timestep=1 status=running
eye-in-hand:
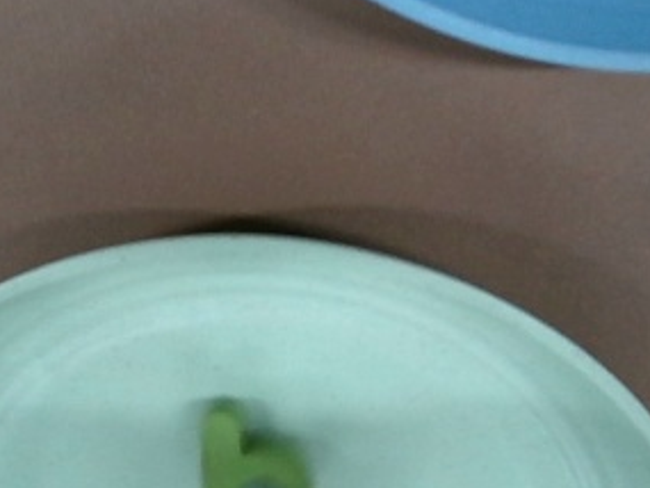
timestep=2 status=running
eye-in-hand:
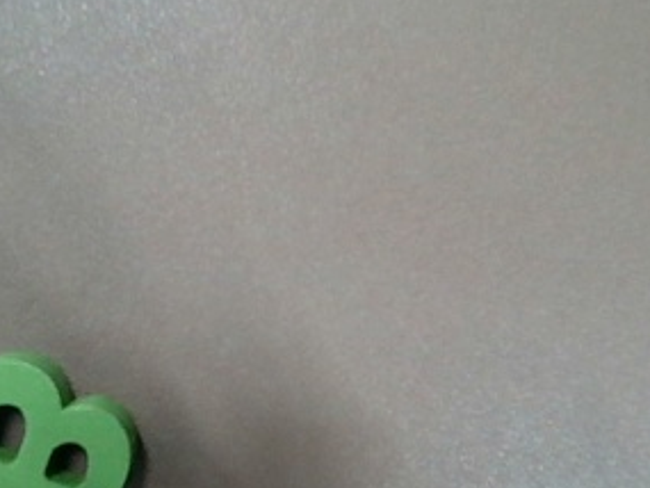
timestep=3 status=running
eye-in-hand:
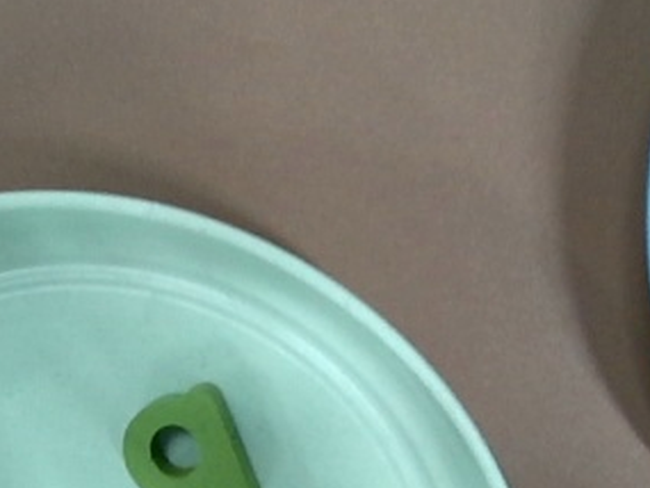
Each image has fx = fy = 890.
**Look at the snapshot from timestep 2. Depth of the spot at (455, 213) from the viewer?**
6.0 inches, roughly.

